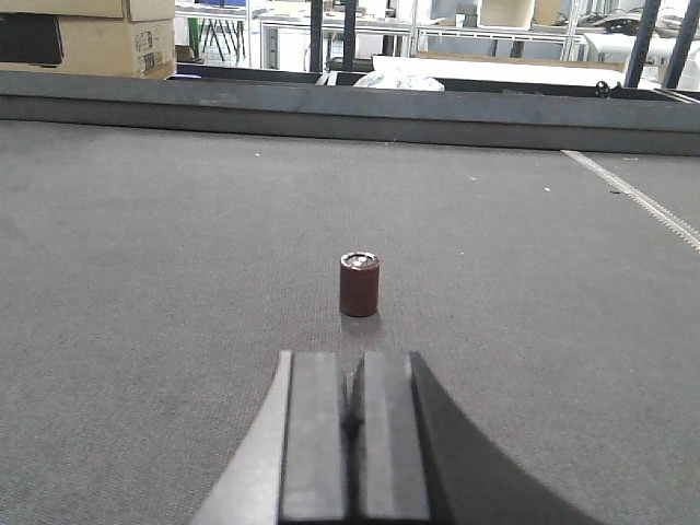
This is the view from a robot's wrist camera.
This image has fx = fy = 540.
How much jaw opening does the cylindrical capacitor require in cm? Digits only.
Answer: 2.9
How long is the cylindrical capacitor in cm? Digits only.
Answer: 4.9
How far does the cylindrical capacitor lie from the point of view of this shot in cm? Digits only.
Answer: 39.9
